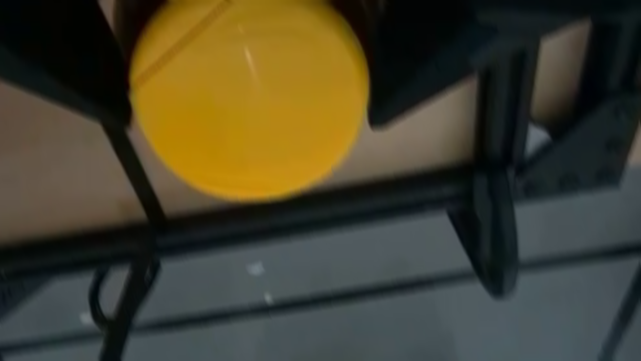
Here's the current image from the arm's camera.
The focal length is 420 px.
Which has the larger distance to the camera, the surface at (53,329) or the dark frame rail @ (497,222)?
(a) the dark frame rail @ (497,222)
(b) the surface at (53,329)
(b) the surface at (53,329)
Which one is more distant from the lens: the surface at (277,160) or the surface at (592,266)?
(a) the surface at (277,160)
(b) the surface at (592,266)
(b) the surface at (592,266)
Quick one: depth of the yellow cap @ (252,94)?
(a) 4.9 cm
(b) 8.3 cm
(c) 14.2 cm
(b) 8.3 cm
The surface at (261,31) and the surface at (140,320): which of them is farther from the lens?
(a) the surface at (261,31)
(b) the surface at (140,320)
(b) the surface at (140,320)
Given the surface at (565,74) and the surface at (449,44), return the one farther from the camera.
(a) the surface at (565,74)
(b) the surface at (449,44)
(a) the surface at (565,74)
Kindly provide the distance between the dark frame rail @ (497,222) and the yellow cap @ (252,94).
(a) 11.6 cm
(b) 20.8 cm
(b) 20.8 cm
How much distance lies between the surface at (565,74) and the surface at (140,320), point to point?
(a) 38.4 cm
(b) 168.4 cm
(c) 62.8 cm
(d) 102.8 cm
(b) 168.4 cm
